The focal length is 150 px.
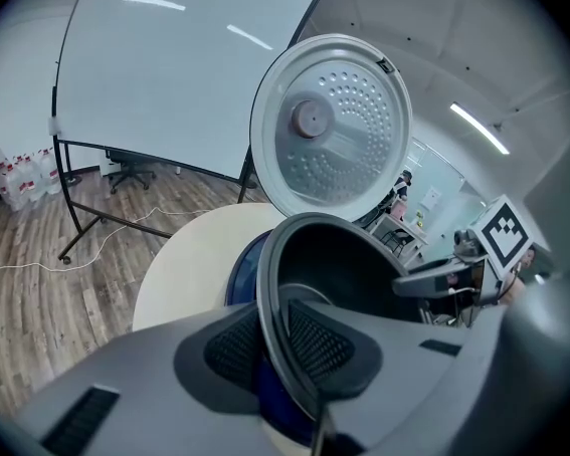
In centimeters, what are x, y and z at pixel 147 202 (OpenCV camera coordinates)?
(-154.4, -29.2, 130.7)

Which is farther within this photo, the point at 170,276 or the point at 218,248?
the point at 218,248

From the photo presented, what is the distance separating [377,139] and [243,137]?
0.446m

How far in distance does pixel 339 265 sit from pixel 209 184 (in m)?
2.375

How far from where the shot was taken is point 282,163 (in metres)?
0.174

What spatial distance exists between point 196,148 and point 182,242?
1.206ft

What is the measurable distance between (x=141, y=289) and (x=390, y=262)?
0.425 metres

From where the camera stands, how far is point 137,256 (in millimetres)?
879

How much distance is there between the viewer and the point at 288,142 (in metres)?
0.159

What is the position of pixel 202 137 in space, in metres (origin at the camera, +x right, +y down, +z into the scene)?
(-0.293, -0.333, 0.452)

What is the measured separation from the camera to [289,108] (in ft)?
0.446

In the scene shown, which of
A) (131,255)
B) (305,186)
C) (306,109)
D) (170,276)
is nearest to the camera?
(306,109)

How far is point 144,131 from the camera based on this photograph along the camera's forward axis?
38.0 centimetres

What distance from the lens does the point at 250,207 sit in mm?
636

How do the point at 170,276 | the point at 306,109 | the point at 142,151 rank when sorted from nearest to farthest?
the point at 306,109
the point at 170,276
the point at 142,151

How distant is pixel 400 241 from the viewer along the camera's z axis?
2.720 m

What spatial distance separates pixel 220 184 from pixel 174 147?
6.279ft

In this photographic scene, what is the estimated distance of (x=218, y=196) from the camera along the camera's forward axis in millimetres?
1965

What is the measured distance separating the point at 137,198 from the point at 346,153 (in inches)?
82.44

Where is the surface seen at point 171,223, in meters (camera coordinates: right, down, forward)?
(-1.137, -0.045, 1.285)

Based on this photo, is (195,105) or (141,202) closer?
(195,105)

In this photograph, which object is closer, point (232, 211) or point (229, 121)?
point (229, 121)

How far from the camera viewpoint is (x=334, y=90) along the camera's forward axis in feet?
0.449
